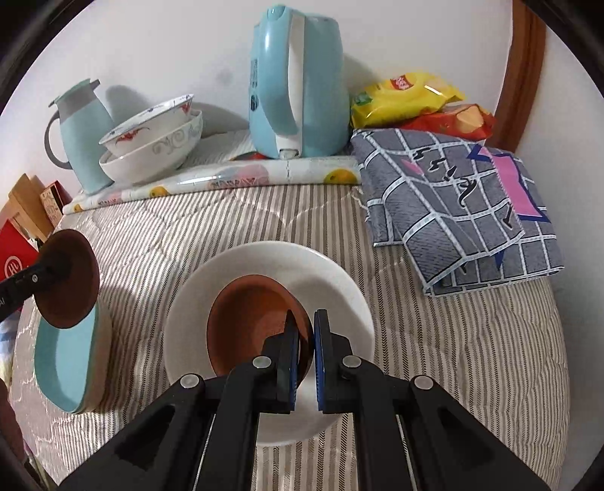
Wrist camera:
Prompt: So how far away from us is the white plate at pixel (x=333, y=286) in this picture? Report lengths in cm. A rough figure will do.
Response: 14 centimetres.

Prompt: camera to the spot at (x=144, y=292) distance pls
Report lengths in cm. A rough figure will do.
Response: 20 centimetres.

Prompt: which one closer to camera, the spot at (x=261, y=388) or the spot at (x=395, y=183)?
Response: The spot at (x=261, y=388).

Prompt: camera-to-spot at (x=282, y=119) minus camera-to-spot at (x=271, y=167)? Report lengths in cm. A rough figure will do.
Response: -4 centimetres.

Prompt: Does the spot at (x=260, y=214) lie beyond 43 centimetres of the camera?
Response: No.

